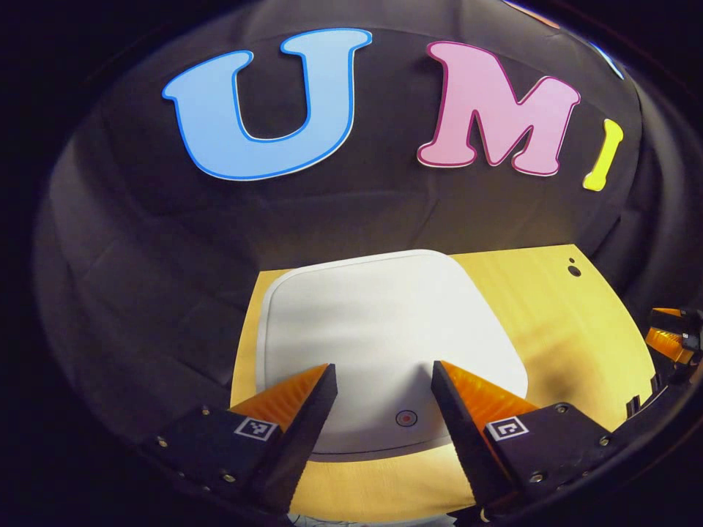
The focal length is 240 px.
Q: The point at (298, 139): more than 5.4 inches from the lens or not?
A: Yes.
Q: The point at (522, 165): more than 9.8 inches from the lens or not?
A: Yes.
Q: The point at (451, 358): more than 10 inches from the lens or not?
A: No.
